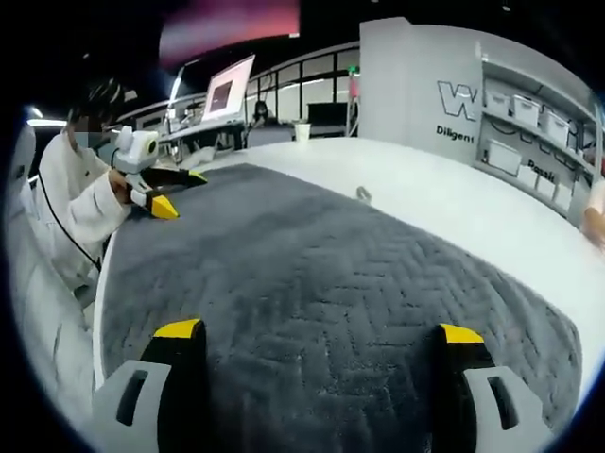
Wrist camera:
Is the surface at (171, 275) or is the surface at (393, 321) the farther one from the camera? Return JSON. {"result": "surface at (171, 275)"}
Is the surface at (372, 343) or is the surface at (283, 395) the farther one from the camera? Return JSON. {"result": "surface at (372, 343)"}
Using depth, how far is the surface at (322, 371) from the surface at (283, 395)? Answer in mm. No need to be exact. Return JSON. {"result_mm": 23}
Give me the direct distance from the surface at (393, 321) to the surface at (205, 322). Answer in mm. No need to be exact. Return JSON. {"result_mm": 110}
